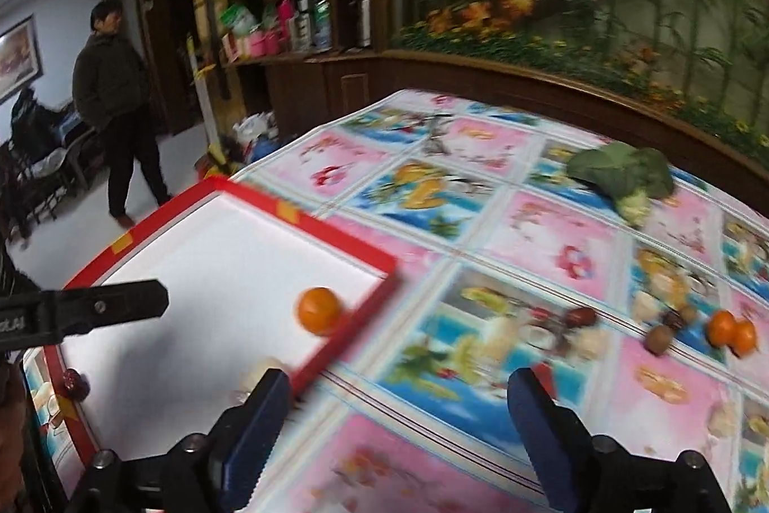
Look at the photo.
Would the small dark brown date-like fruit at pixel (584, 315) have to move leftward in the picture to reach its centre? yes
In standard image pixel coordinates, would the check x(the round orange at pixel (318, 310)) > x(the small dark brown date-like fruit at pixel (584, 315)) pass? no
